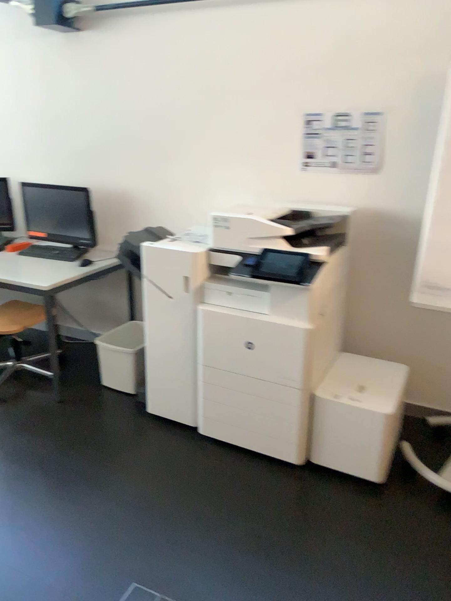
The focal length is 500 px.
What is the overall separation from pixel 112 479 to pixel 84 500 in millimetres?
169

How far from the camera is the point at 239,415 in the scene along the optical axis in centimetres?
247

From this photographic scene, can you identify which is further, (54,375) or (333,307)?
(54,375)

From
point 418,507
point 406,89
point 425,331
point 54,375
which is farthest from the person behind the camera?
point 54,375

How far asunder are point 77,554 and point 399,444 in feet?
5.12

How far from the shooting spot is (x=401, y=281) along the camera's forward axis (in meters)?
2.68

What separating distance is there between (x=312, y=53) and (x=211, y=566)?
2.41 metres

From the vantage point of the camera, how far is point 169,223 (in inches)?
127

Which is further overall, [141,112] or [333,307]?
[141,112]

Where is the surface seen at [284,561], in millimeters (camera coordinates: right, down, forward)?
(228, 1024, 1907)

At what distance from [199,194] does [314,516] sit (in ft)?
6.27

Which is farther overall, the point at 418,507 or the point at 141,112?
the point at 141,112

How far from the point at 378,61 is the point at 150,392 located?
6.87ft

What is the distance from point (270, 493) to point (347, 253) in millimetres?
1164

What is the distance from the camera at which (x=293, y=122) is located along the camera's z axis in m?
2.69

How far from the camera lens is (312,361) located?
2.17 metres

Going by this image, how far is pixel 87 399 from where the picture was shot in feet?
9.88

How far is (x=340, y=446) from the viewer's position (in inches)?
89.9

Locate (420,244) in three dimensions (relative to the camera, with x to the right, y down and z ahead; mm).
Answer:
(1001, -254, 2545)

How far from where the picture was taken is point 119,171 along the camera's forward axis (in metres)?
3.31

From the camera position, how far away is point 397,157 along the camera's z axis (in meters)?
2.51

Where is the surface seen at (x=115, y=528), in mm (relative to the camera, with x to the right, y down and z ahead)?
(-450, 965, 2049)

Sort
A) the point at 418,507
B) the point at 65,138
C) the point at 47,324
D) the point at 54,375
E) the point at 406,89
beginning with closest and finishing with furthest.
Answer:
the point at 418,507 → the point at 406,89 → the point at 54,375 → the point at 47,324 → the point at 65,138
